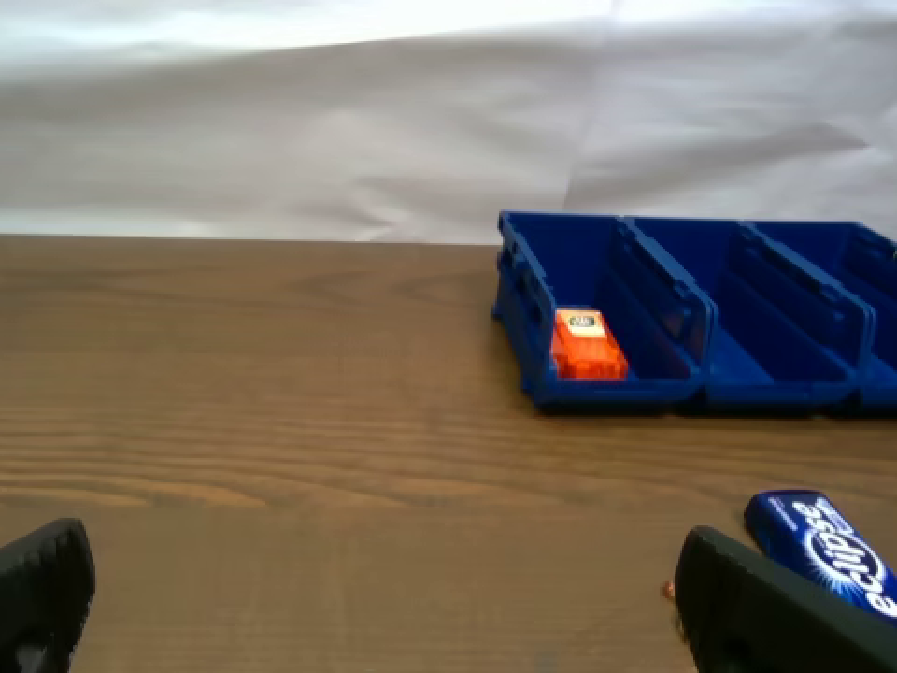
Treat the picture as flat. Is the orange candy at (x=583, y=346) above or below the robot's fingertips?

above

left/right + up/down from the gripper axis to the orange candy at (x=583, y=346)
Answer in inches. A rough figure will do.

right 5 inches / down 4 inches

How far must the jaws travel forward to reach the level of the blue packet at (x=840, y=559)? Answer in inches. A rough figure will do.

about 6 inches

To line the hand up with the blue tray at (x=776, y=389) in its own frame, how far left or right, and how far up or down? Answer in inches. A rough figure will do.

right 9 inches / down 5 inches

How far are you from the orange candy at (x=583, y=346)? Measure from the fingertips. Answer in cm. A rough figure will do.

about 34 centimetres

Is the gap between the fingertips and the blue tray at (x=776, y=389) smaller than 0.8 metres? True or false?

true

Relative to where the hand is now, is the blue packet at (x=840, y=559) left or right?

right

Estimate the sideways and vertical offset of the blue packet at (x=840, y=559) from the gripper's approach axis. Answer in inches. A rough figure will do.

right 8 inches / down 5 inches

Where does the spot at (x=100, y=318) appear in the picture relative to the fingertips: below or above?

above

